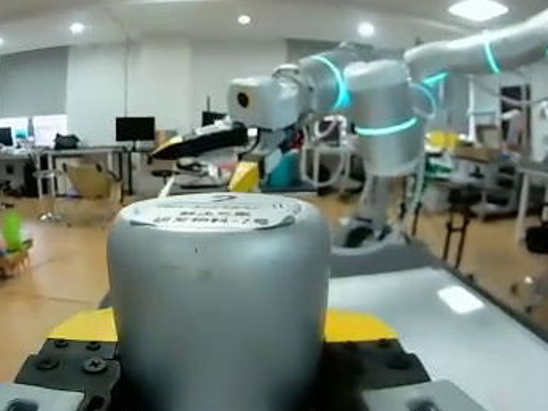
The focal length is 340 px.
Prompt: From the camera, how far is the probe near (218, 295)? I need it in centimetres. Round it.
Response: 6

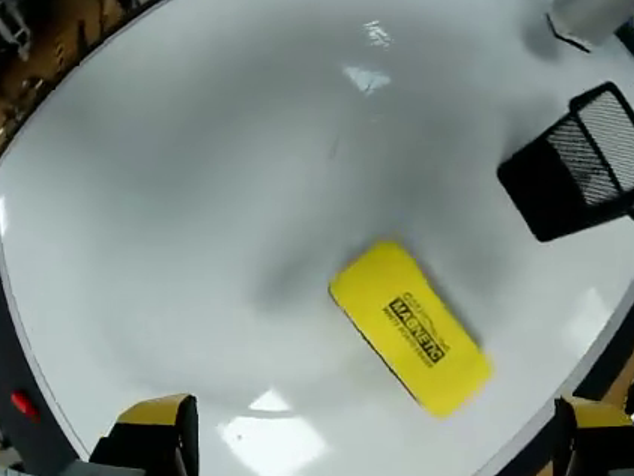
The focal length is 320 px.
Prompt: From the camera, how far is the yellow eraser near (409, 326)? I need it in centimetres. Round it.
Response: 17

